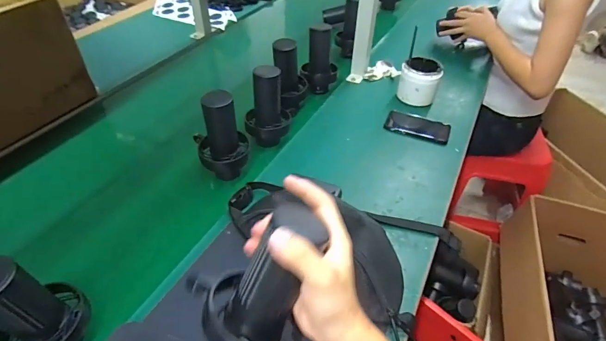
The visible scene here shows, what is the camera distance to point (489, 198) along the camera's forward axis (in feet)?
6.201

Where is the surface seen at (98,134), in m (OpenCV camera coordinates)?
(-0.526, -0.093, 0.927)

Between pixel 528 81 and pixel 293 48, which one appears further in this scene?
pixel 528 81

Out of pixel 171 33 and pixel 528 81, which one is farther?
pixel 171 33

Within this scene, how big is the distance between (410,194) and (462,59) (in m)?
0.663

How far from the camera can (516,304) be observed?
1082 millimetres

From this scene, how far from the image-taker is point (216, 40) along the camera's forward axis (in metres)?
1.299

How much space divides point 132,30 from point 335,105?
77.9 cm

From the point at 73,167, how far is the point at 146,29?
2.177 feet

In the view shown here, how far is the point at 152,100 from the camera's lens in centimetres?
114.7

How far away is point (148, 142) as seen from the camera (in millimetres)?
1059

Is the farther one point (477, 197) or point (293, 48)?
point (477, 197)

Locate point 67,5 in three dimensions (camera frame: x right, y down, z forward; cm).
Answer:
(-109.8, -77.0, 168.2)

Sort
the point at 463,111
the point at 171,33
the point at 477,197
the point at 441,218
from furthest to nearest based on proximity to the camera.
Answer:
the point at 477,197
the point at 171,33
the point at 463,111
the point at 441,218

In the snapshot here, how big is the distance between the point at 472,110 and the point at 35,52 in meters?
1.050

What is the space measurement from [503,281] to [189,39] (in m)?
1.361

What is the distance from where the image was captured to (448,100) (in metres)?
0.975

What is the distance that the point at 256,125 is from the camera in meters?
0.792

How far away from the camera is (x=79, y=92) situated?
3.085 ft

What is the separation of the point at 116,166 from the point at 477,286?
1186mm

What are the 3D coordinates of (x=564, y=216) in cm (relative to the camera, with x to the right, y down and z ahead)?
(99.1, 17.3, 136.8)

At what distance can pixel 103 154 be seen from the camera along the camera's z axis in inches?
35.86

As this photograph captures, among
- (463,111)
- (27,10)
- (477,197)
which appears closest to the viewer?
(27,10)
